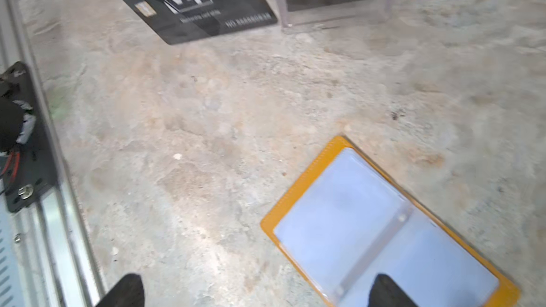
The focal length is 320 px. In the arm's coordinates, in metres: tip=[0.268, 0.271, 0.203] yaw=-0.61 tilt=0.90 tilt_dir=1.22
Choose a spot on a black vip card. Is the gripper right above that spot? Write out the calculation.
Black vip card: at (204, 3)
Where the gripper would land: (315, 266)
Offset right in the image: about -0.024 m
Offset up in the image: about 0.114 m
Image right, in the arm's axes = (cos(yaw), sin(yaw)) = (cos(-0.61), sin(-0.61)) = (0.820, -0.573)
Image up, in the arm's axes = (-sin(yaw), cos(yaw)) = (0.573, 0.820)
Move = offset right * image right + offset up * image up = -0.024 * (0.820, -0.573) + 0.114 * (0.573, 0.820) = (0.046, 0.107) m
Goal = tip + move = (0.268, 0.271) + (0.046, 0.107) = (0.314, 0.378) m
Distance to move = sqrt(0.046^2 + 0.107^2) = 0.116 m
Lined up (within 0.02 m)? 0.116 >= 0.02, so no
